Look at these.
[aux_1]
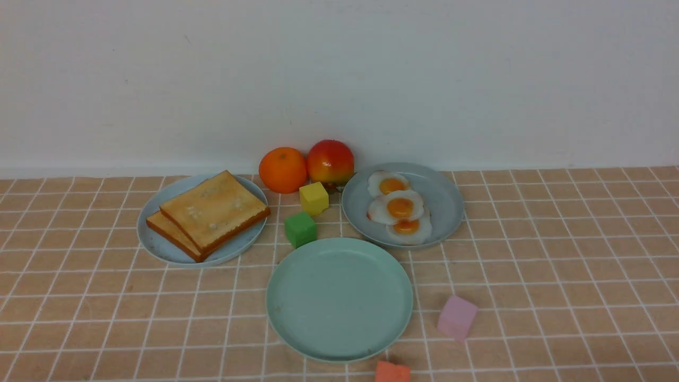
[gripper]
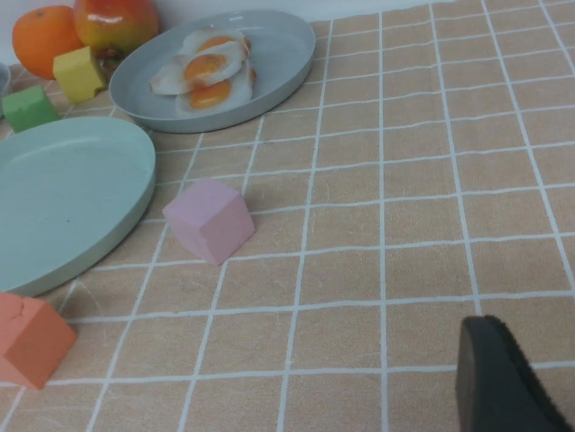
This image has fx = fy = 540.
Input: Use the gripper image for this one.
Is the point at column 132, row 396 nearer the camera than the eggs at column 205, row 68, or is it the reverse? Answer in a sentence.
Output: Measured from the camera, the closer of the point at column 132, row 396 and the eggs at column 205, row 68 is the point at column 132, row 396.
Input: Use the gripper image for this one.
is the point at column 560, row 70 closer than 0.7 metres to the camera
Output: yes
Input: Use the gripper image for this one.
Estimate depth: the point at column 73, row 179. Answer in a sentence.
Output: The estimated depth of the point at column 73, row 179 from the camera is 0.434 metres.
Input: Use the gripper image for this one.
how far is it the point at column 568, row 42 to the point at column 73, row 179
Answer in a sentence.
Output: The point at column 568, row 42 and the point at column 73, row 179 sit about 0.406 metres from each other.
